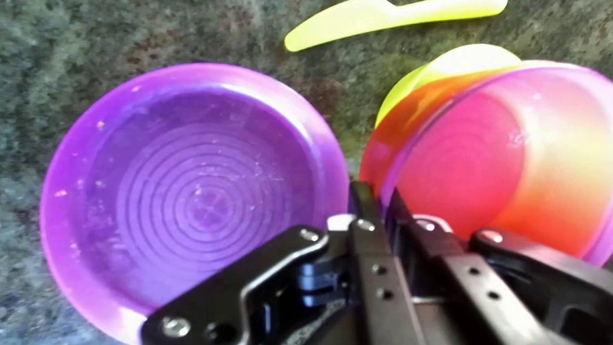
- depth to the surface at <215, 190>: 10 in.
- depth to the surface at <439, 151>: 8 in.
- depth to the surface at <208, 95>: 10 in.
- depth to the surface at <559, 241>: 8 in.
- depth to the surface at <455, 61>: 10 in.
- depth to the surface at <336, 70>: 11 in.
